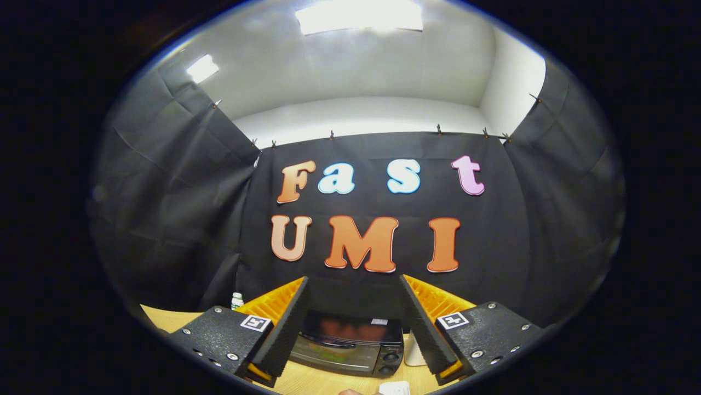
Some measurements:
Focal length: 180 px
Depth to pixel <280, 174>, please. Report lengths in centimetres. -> I'd estimate 120.0 cm.
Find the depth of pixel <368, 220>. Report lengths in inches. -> Estimated at 34.6 in.
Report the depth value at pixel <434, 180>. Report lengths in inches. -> The depth is 35.4 in.
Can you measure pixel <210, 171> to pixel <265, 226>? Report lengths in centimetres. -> 57.3 cm
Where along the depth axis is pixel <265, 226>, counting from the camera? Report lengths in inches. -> Its depth is about 40.1 in.
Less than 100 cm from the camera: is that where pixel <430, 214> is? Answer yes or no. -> Yes.
